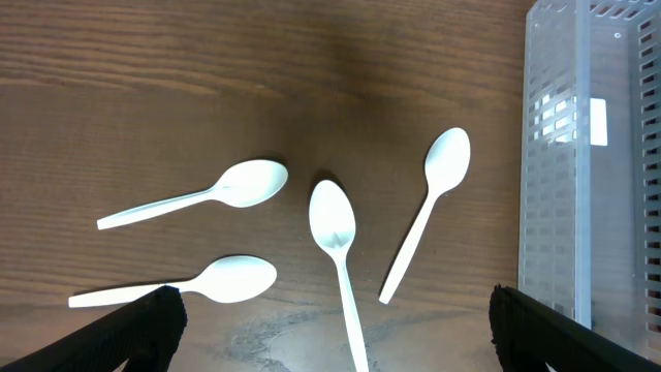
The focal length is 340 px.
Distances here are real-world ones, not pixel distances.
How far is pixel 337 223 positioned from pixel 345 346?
10.2 cm

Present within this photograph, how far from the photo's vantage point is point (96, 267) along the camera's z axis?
0.914ft

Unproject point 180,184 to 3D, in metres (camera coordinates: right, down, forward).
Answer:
(-0.133, -0.002, 0.291)

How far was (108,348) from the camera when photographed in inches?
2.63

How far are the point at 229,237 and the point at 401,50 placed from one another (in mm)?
232

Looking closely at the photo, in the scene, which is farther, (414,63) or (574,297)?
(414,63)

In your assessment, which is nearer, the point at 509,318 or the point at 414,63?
the point at 509,318

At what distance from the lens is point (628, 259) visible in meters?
0.293

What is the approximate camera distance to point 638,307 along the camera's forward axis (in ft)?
0.935

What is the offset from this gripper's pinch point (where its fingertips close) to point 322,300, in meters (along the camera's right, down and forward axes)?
(-0.008, 0.062, 0.187)

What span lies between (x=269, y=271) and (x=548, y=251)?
0.705 ft

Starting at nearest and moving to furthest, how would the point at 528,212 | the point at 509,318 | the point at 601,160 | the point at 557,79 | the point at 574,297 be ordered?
the point at 509,318 → the point at 574,297 → the point at 557,79 → the point at 528,212 → the point at 601,160

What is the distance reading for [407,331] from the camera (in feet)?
0.921

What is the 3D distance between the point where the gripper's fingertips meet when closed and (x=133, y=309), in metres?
0.049

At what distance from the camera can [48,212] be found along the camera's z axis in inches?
11.15

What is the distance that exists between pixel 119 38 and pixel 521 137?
15.08 inches

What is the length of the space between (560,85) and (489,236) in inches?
5.24

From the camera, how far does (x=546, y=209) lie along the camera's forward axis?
9.85 inches

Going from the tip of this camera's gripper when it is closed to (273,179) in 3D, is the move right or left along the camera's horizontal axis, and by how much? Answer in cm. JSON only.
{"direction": "left", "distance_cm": 4.9}

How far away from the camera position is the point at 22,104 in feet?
0.968

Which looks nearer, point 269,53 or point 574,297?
point 574,297

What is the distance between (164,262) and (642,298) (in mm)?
407

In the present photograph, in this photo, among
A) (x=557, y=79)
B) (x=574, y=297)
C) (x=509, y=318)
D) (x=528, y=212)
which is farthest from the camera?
(x=528, y=212)

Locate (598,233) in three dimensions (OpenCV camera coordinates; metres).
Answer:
(0.236, 0.041, 0.296)

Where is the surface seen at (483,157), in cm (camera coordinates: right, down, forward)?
(13.7, -2.7, 30.5)

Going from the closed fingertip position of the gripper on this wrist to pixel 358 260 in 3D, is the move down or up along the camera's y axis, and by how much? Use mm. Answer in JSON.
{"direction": "down", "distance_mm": 30}

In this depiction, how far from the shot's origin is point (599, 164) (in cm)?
30.4
